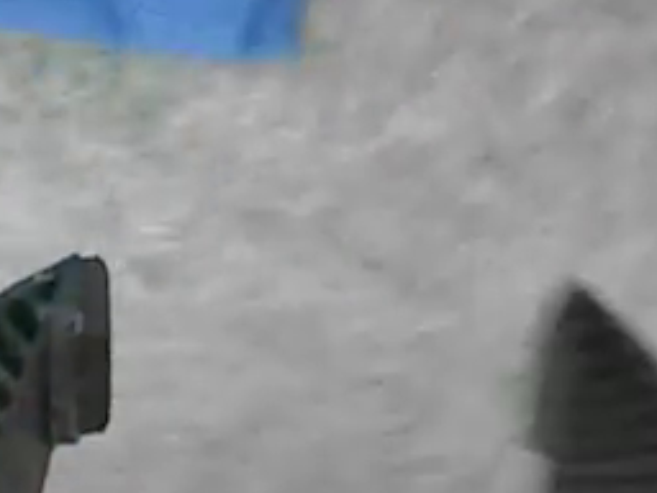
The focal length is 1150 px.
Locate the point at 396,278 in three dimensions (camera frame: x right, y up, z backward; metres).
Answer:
(0.013, -0.006, -0.233)

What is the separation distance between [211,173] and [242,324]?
0.032 meters

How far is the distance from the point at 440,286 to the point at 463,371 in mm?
19

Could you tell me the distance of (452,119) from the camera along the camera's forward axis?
224 mm

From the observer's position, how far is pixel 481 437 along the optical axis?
24.7 centimetres

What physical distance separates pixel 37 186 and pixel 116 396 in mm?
46

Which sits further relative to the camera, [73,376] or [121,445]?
[121,445]

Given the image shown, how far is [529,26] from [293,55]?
45 mm

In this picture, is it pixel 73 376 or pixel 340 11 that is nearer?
pixel 73 376

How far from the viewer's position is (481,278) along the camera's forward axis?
0.772 feet

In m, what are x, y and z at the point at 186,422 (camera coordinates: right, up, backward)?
(-0.029, -0.035, -0.238)

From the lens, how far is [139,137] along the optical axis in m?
0.218

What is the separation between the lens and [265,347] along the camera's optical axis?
0.235 meters

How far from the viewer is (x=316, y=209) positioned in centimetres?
22.7

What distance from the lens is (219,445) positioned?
0.790 ft

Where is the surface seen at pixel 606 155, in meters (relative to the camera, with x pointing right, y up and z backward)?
(0.053, 0.018, -0.230)

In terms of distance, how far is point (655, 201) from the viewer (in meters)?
0.234

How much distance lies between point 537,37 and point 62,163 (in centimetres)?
9.3

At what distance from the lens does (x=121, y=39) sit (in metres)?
0.211

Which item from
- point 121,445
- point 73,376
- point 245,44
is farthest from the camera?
point 121,445

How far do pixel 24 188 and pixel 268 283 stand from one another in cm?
5.1

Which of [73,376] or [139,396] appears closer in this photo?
[73,376]

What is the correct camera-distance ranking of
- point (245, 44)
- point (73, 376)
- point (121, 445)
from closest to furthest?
point (73, 376)
point (245, 44)
point (121, 445)
